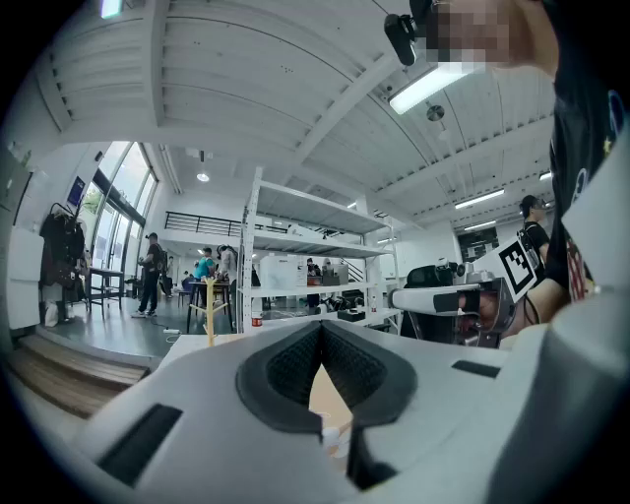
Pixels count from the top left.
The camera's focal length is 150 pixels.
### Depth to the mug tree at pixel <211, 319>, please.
It's roughly 17.0 in from the lens.

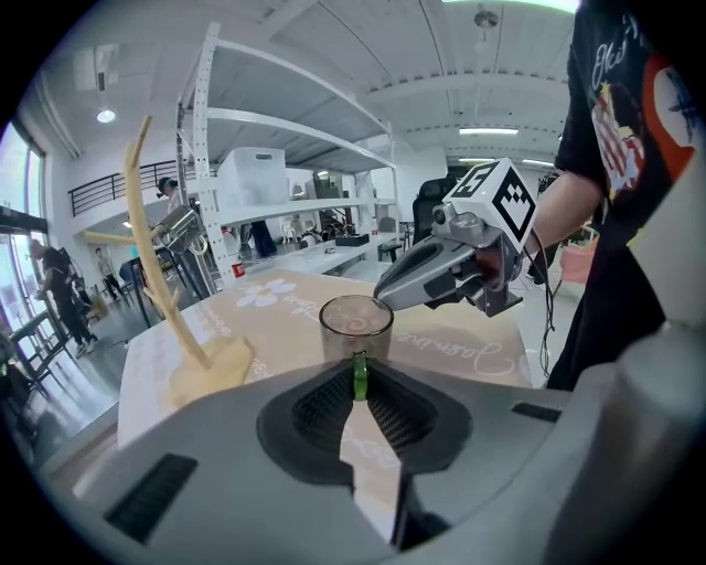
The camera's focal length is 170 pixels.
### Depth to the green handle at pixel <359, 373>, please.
It's roughly 3.9 in from the lens.

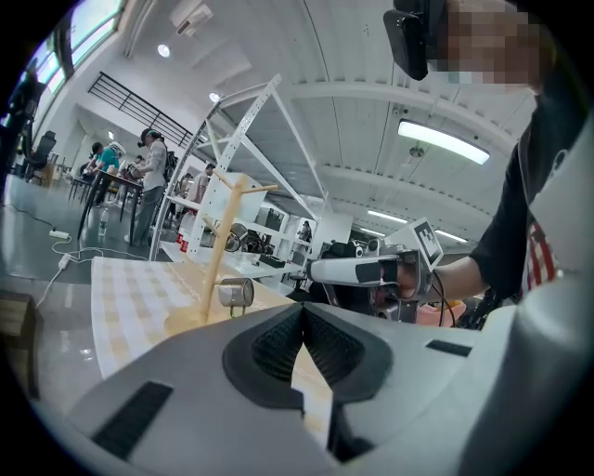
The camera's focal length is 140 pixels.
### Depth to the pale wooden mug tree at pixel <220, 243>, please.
It's roughly 9.4 in from the lens.

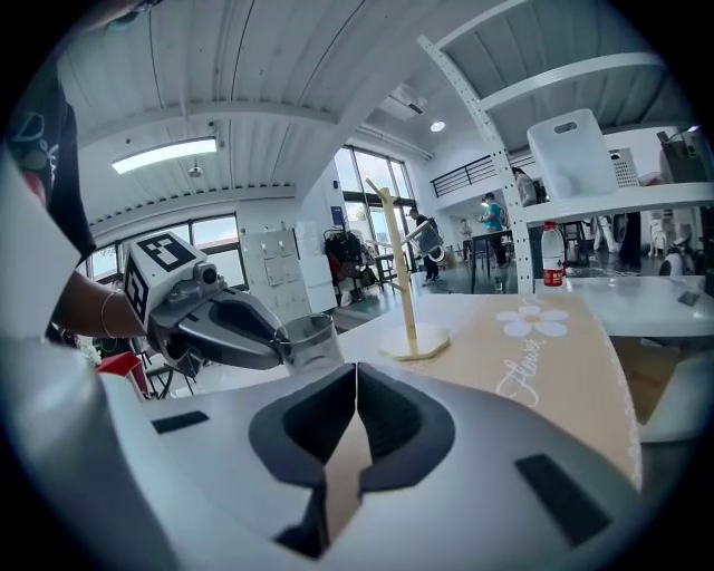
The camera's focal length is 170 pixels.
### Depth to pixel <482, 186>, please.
It's roughly 165.5 in from the lens.

